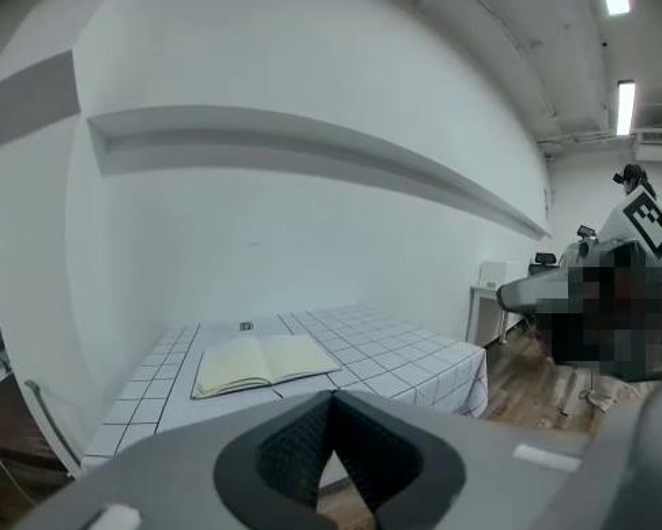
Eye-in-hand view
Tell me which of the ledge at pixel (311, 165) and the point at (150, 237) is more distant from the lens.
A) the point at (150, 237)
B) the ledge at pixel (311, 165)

B

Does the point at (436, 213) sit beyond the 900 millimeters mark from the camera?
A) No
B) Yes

B

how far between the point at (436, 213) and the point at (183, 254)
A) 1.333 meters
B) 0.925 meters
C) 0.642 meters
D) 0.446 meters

A

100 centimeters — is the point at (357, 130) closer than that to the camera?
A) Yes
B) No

A

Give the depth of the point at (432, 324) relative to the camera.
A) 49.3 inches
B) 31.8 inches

A

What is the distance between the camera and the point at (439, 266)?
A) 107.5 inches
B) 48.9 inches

B

